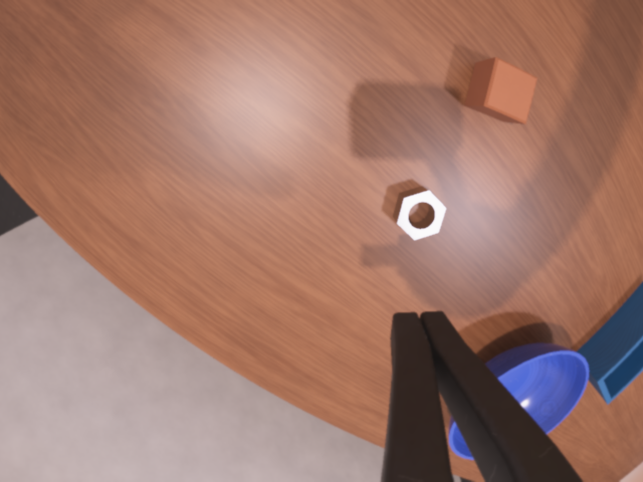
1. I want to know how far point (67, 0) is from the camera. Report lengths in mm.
Roughly 138 mm
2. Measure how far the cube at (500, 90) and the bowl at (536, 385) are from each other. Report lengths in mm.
Roughly 259 mm
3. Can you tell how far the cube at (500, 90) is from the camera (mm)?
Roughly 142 mm
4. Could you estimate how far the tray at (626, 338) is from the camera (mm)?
Roughly 204 mm
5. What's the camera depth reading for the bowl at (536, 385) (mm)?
Roughly 247 mm
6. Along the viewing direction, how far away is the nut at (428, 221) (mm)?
Roughly 190 mm
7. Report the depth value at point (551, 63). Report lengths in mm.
Roughly 158 mm
